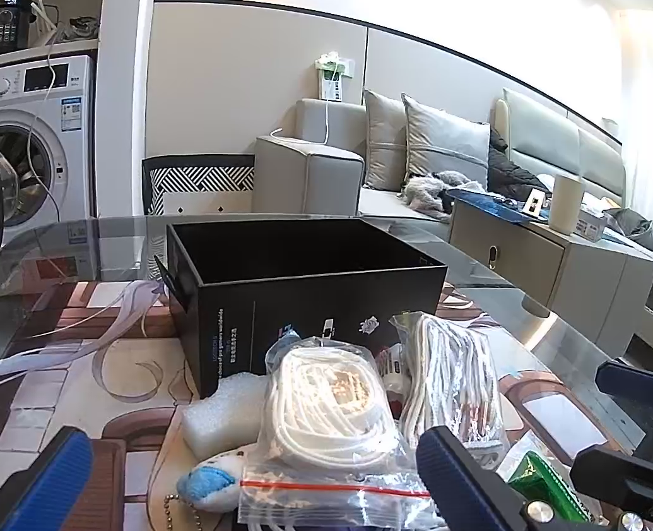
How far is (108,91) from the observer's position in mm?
1009

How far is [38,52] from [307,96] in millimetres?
1214

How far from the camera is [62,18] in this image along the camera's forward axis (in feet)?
3.364

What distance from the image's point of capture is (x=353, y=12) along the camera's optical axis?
5.602 feet

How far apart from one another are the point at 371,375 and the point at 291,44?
185.1 centimetres

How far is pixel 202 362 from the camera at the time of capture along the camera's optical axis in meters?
0.198

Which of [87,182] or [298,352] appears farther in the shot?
[87,182]

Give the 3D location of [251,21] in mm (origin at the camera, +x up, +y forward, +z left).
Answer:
(1164, 1544, 290)

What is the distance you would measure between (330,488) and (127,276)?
31.4 centimetres

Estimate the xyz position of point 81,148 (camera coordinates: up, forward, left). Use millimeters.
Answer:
(401, 1013, 749)

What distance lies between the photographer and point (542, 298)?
80.4 cm

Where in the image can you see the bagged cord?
[331, 421]

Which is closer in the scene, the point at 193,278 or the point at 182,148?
the point at 193,278

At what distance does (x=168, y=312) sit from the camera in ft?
0.978

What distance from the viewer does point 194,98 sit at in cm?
158.6

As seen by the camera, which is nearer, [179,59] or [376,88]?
[179,59]

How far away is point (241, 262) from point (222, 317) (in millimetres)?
122

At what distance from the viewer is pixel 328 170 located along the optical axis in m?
1.126
